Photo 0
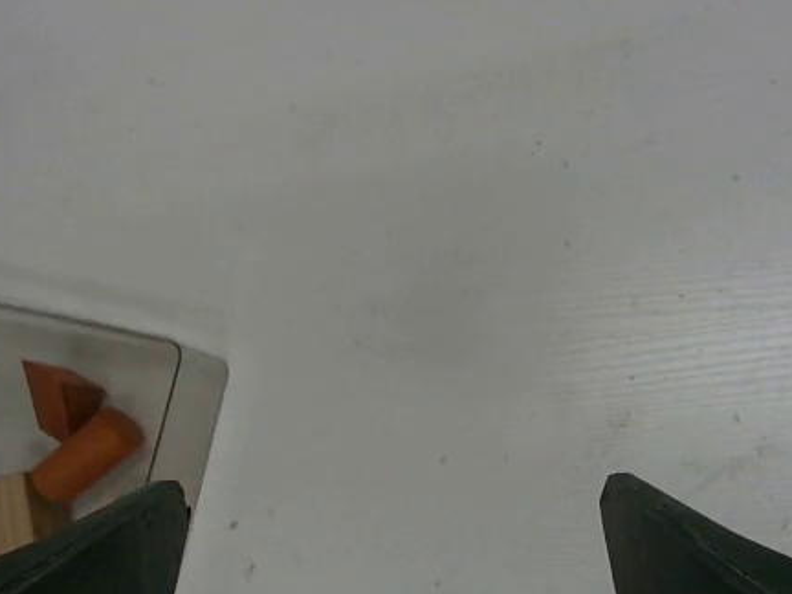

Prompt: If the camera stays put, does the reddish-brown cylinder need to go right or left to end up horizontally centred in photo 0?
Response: Right

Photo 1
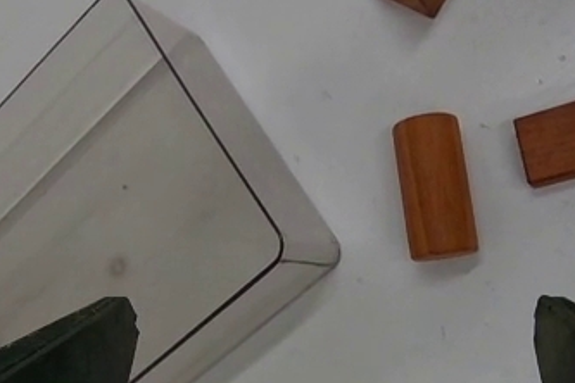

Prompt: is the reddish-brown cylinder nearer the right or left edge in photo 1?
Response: Right

